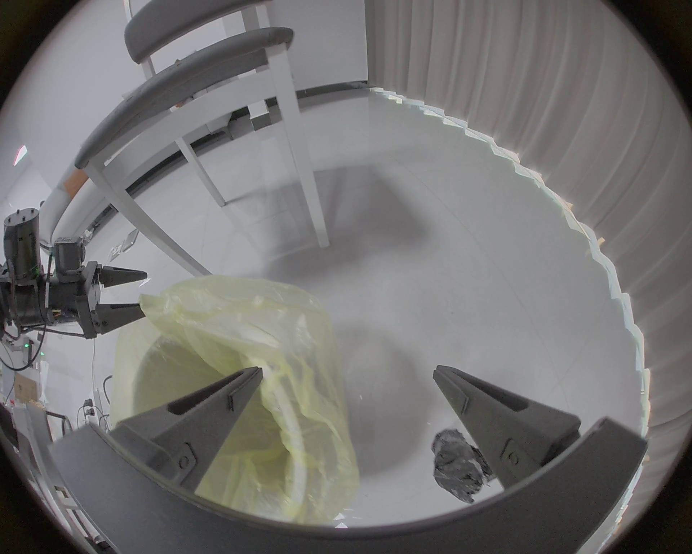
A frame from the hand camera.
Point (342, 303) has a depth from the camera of 41 cm.
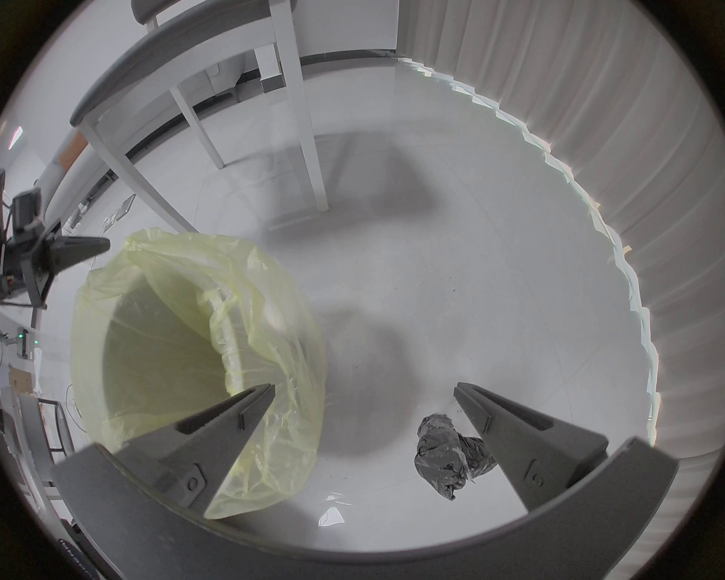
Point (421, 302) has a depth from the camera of 37 cm.
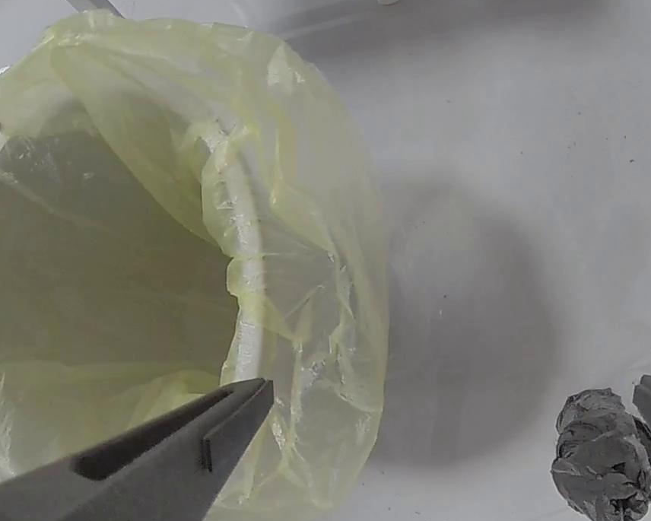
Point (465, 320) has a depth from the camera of 35 cm.
